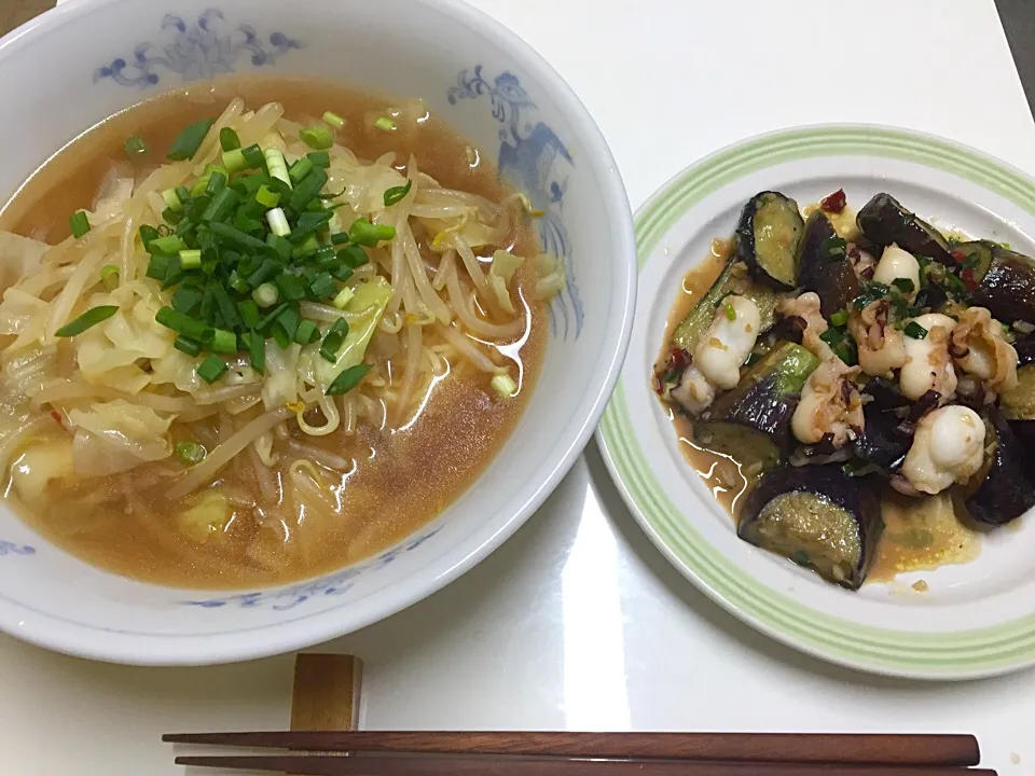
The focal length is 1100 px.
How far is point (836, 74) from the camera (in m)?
0.448
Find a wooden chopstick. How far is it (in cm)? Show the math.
Position in the image: (628, 744)
Edge pixels: (162, 737), (977, 750)
Size in the image = √((977 − 162)² + (750 − 737)²) = 815 px
Real size ≈ 22.4 cm
Depth = focal length × real size / size in the image = 1100 × 22.4 / 815 = 30.2 cm
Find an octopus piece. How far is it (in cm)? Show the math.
Position in the image: (728, 342)
Edge pixels: (712, 384), (745, 296)
Size in the image = √((745 − 712)² + (384 − 296)²) = 94 px
Real size ≈ 3.2 cm
Depth = focal length × real size / size in the image = 1100 × 3.2 / 94 = 37.4 cm
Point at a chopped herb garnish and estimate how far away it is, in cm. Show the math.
Position in the image: (87, 320)
Edge pixels: (56, 335), (118, 306)
Size in the image = √((118 − 56)² + (335 − 306)²) = 68 px
Real size ≈ 1.8 cm
Depth = focal length × real size / size in the image = 1100 × 1.8 / 68 = 29.1 cm
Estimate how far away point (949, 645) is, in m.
0.337
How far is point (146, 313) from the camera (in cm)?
30.0
